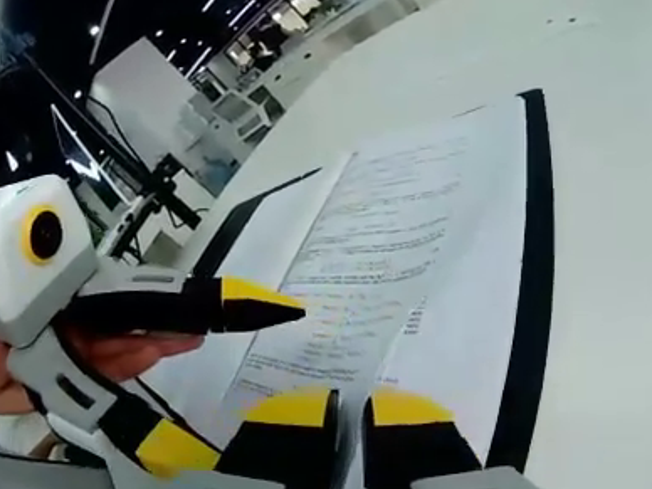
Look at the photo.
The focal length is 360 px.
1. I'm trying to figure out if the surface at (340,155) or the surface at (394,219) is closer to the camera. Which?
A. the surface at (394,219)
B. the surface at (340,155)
A.
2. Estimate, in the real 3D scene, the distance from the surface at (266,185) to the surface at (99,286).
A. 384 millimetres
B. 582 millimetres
A.
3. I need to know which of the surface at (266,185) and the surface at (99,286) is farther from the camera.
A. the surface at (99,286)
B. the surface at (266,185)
B.
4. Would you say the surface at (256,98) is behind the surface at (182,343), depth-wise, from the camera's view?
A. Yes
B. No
A.
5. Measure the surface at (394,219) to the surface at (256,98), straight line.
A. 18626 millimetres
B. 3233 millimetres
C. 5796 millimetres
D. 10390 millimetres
B.
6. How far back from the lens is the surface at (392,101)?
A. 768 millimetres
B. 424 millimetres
B.
